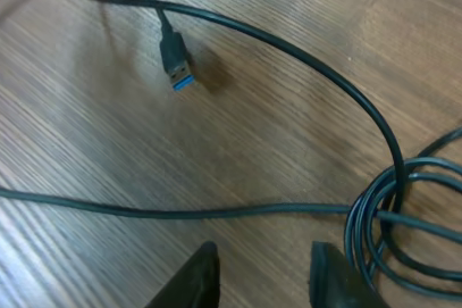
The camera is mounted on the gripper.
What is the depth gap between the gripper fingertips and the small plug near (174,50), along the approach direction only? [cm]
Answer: 12.5 centimetres
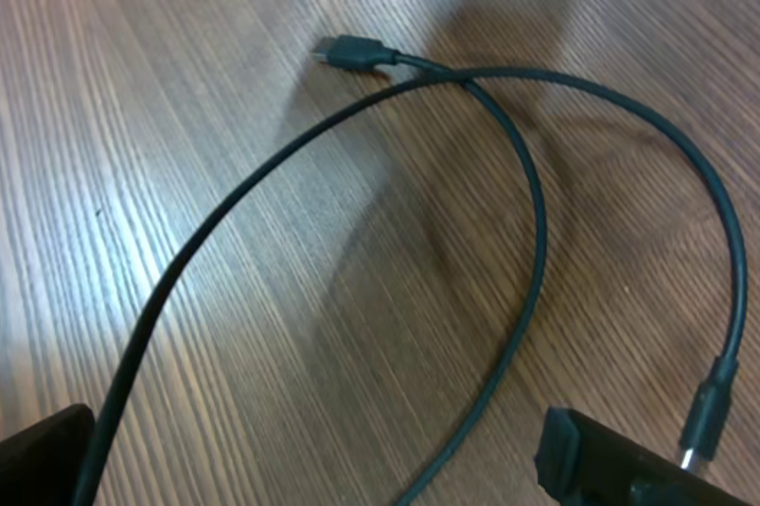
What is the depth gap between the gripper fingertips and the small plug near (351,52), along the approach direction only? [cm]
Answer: 17.1 centimetres
